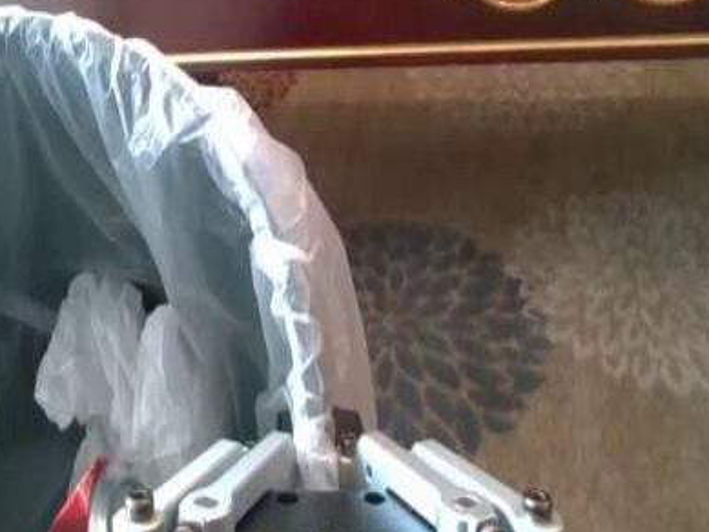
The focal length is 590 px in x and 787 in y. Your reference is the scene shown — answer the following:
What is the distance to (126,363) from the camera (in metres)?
0.265

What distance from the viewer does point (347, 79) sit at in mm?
1267

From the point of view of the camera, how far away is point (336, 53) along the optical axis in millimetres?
526

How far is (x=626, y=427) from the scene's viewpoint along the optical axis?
25.64 inches

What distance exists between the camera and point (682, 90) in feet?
3.681

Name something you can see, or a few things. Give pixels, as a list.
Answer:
- bin liner (246, 223)

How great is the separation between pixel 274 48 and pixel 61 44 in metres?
0.337

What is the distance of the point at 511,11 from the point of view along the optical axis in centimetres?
49.5

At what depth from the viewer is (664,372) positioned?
2.279ft

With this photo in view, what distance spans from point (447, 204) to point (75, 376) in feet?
2.374

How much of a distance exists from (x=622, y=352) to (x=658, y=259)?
0.514 ft

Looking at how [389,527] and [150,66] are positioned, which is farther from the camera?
[150,66]

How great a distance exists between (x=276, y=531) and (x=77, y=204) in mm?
165

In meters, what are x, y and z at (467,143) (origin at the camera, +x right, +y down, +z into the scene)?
(0.194, -0.163, 1.058)

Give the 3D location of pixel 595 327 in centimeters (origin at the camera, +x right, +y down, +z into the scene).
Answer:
(28.4, 5.3, 74.6)

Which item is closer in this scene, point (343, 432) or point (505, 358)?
point (343, 432)

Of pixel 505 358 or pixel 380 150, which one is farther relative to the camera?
pixel 380 150

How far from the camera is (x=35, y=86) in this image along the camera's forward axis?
0.216 m
